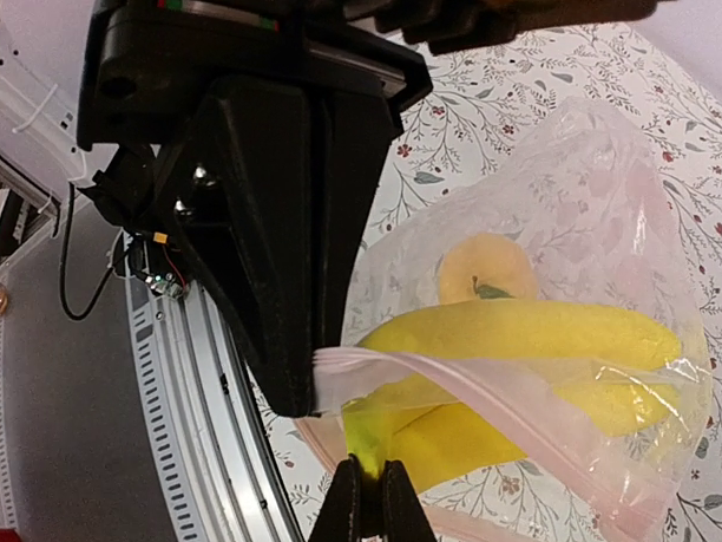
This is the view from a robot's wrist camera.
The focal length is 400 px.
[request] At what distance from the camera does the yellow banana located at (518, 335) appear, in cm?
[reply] I'd estimate 13.8 centimeters.
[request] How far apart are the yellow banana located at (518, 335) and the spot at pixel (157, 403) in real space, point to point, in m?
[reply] Looks like 0.396 meters.
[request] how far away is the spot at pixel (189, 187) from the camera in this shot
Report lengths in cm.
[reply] Depth: 9.8 centimeters.
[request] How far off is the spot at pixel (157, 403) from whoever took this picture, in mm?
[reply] Somewhere near 389 millimeters.
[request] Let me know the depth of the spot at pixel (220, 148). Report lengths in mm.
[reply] It's 77 millimeters away.
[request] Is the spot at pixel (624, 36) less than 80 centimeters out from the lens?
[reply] Yes.
